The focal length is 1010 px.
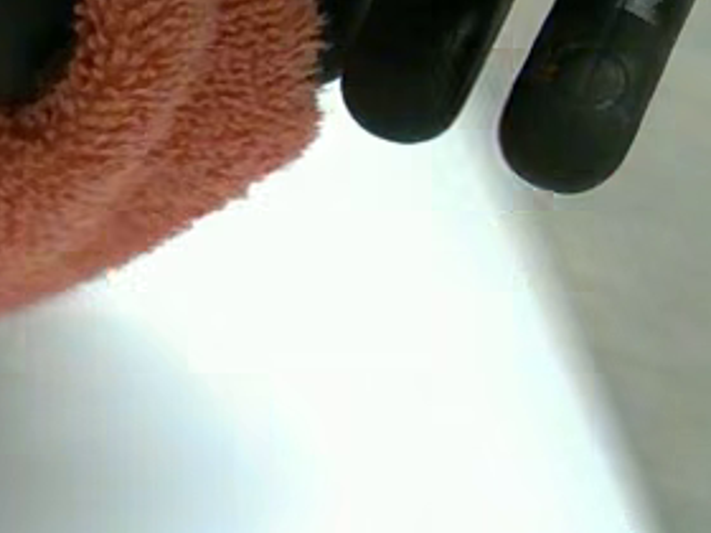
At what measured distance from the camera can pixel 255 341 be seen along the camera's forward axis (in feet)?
1.174

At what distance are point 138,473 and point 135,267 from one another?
0.234ft

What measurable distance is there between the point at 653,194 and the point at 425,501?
0.285 metres

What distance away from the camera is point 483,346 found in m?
0.517

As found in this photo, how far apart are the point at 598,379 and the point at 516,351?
77 mm

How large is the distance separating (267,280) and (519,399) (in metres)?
0.187

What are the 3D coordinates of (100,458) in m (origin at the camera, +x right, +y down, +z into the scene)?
(-0.070, 0.052, 0.273)

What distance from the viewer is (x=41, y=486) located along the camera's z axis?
25.4 cm

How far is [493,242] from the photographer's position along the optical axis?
607 millimetres

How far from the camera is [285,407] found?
35.4cm

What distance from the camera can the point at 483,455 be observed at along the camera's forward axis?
456 millimetres

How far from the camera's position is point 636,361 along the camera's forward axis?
1.932 feet

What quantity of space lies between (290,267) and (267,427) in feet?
0.269

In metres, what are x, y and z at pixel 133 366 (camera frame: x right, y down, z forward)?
(-0.067, 0.030, 0.301)

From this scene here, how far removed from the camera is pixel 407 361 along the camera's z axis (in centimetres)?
44.2

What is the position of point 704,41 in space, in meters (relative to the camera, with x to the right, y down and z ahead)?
(0.206, -0.134, 0.603)

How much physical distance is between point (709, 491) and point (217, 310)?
323 millimetres

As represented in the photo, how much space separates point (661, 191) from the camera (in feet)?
1.970
